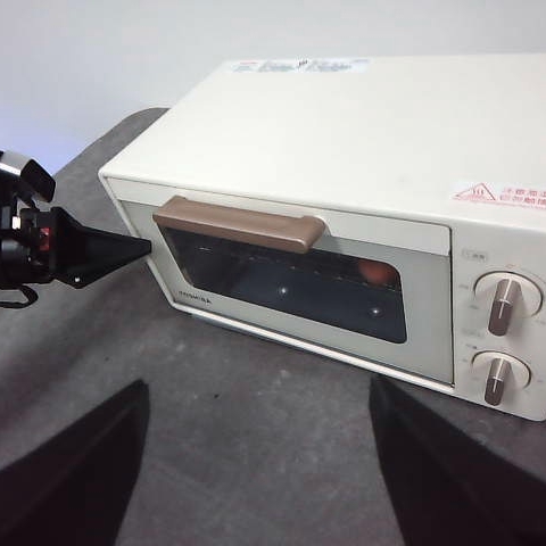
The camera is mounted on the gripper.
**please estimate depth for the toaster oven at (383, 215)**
30.7 centimetres.

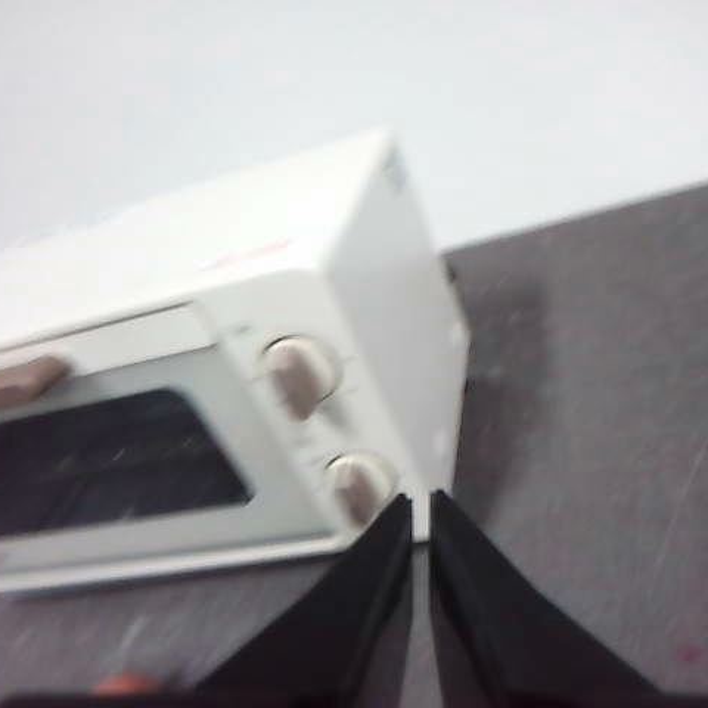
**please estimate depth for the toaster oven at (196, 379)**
32.6 centimetres.

